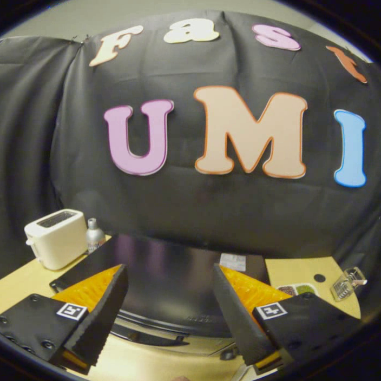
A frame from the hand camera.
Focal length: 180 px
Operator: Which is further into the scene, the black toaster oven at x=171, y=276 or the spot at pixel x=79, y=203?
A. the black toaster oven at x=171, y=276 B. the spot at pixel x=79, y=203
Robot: B
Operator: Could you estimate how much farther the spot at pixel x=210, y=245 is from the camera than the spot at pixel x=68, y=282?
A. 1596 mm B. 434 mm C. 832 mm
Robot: B
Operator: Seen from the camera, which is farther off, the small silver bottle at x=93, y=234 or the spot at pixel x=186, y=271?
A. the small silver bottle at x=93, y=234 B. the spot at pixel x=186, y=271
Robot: A
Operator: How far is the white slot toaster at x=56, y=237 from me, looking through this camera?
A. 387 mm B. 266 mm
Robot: A
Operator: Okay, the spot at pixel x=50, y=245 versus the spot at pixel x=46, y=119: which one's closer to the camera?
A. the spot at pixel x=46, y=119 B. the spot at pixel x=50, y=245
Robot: B
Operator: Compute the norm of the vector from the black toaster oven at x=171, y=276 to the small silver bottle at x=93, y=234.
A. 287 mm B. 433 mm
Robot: A
